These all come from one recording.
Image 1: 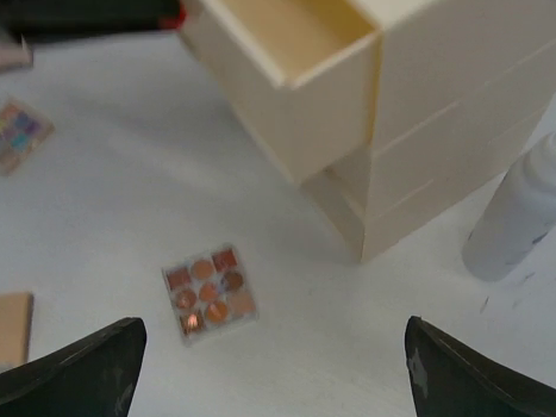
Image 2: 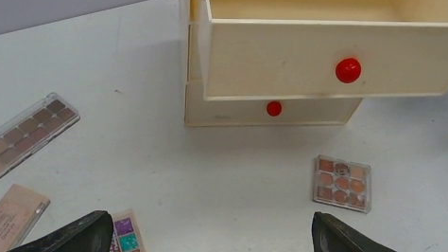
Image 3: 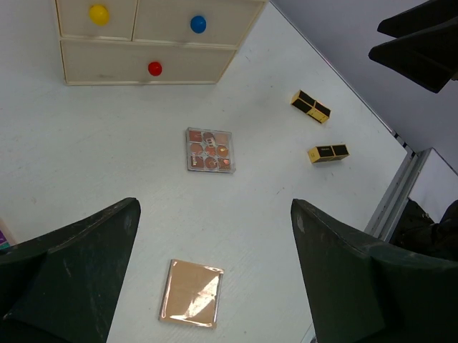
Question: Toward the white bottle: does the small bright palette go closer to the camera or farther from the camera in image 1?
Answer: closer

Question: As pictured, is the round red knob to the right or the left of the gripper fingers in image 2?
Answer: right

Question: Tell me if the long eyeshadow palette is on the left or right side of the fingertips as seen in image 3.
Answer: left

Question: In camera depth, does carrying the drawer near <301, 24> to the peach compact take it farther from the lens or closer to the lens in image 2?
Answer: farther

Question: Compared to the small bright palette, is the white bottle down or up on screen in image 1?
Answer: up

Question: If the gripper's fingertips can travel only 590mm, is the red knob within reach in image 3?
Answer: yep

